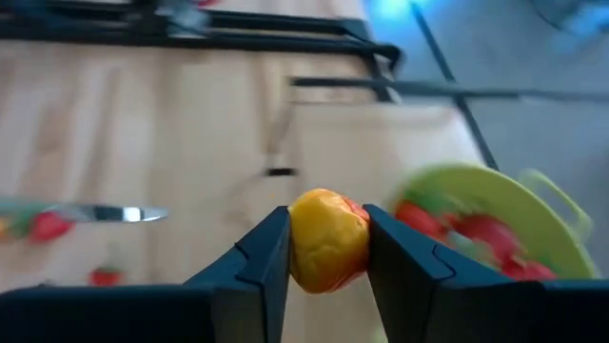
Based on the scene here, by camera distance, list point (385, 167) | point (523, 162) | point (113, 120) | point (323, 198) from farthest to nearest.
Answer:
point (523, 162), point (113, 120), point (385, 167), point (323, 198)

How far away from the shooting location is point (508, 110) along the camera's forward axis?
1899mm

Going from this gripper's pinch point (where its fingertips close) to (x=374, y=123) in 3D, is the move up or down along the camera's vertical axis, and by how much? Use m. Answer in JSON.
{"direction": "up", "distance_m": 0.066}

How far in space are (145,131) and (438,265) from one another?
0.430 meters

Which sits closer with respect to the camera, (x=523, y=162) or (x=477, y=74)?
(x=523, y=162)

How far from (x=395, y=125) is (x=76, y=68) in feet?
1.458

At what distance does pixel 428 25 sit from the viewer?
2161 mm

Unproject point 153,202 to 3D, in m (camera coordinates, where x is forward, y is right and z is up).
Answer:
(0.374, -0.181, -0.038)

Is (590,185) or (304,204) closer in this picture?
(304,204)

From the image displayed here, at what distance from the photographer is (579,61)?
2.327m

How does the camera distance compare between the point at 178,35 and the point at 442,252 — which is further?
the point at 178,35

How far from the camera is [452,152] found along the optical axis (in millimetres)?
315

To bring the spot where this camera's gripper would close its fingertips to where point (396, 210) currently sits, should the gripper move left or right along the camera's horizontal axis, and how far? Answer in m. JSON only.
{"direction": "right", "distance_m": 0.050}

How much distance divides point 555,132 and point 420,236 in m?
2.376

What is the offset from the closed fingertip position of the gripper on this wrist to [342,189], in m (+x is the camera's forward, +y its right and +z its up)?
(0.160, 0.023, 0.003)

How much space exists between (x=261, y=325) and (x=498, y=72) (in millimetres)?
2492

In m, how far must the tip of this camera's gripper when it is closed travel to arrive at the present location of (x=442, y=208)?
0.137

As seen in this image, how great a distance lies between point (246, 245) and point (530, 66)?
108.30 inches

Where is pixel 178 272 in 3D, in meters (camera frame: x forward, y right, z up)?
(0.345, -0.139, -0.113)

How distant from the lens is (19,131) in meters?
0.380

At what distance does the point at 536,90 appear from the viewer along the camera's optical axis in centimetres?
205.5

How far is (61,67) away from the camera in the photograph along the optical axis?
432 millimetres

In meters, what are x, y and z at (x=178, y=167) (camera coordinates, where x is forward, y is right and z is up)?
(0.401, -0.161, 0.005)

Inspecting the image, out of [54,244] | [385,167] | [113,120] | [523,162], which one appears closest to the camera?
[385,167]

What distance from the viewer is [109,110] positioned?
0.417 meters

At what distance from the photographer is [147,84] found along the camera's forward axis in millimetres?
448
